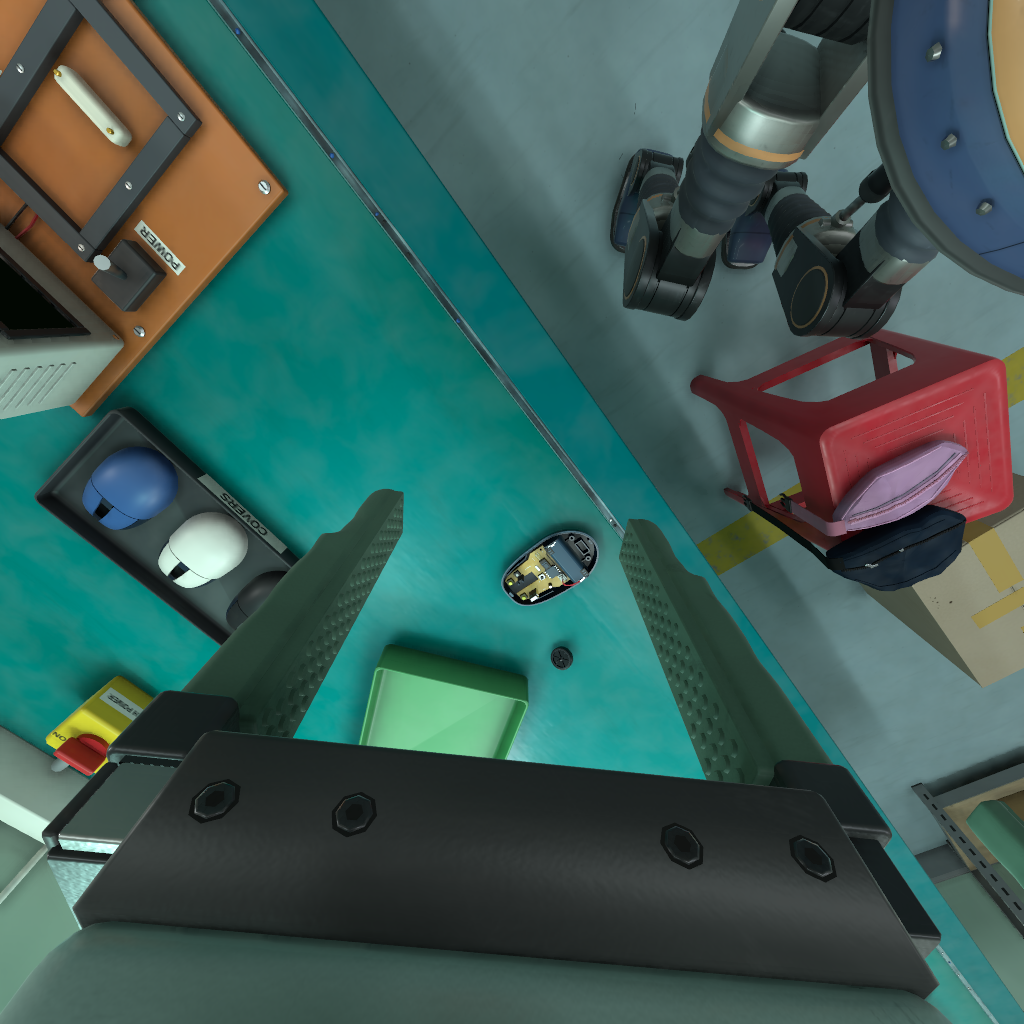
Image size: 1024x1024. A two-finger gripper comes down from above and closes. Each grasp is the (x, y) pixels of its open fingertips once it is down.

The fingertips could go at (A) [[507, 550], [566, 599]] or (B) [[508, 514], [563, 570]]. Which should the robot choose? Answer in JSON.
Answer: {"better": "A", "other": "finger_hits_object"}

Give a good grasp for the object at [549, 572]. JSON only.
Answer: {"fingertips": [[522, 537], [575, 592]]}

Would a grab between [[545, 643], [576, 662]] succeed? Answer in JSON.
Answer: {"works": true}

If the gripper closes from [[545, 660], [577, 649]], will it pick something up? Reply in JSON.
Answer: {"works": true}

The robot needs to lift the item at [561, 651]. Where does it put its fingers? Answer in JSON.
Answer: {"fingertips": [[541, 655], [581, 651]]}

